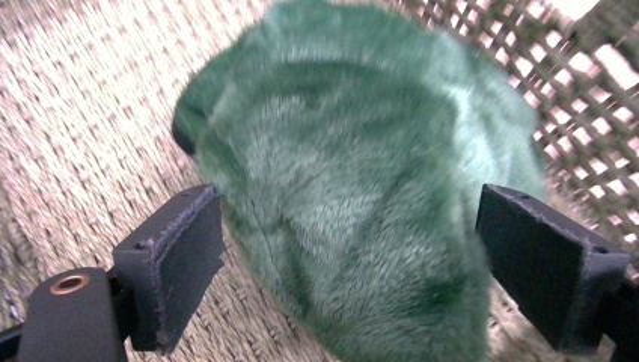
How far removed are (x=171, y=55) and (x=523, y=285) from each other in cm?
21.3

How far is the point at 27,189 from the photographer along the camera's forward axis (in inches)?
7.09

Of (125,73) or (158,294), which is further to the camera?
(125,73)

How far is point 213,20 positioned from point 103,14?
2.81 inches

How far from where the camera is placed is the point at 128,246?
64 mm

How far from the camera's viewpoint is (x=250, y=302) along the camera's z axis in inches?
6.57

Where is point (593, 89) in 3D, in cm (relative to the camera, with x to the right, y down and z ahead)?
(11.0, -3.7, 13.0)

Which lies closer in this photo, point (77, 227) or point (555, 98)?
point (555, 98)

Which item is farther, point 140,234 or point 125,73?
point 125,73

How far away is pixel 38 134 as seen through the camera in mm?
188

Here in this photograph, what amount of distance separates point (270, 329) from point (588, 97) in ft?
0.579

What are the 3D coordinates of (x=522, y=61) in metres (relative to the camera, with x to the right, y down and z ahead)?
(0.094, -0.056, 0.150)

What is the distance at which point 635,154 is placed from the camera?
131mm

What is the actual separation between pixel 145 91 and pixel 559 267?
8.37 inches

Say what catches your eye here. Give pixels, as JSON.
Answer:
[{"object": "plush", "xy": [354, 187]}]

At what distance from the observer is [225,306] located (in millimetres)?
166

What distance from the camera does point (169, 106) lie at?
19.2 centimetres

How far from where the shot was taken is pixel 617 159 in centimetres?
13.8
